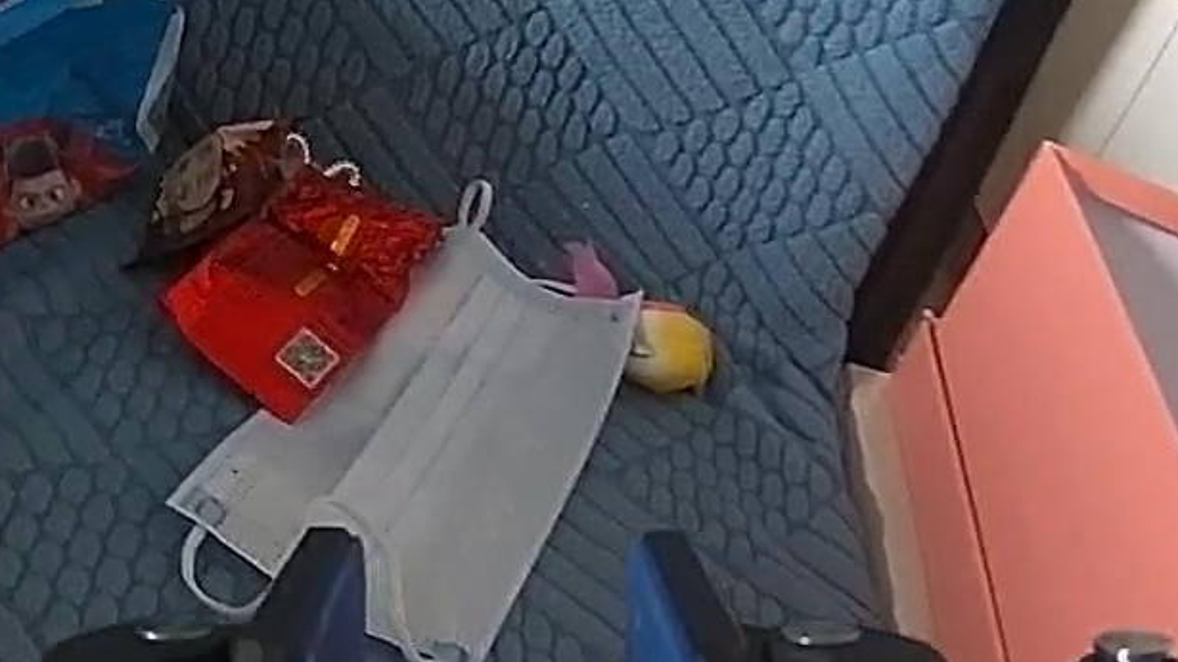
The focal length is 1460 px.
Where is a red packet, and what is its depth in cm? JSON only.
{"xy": [303, 287], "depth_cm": 48.6}
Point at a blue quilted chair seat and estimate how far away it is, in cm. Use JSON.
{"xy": [45, 546], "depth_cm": 38.7}
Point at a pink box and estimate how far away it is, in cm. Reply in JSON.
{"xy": [1031, 488], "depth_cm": 45.3}
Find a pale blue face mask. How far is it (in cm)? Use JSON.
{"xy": [447, 441], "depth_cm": 47.0}
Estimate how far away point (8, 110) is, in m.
0.477
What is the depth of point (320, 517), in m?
0.414
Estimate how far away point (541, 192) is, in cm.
56.7
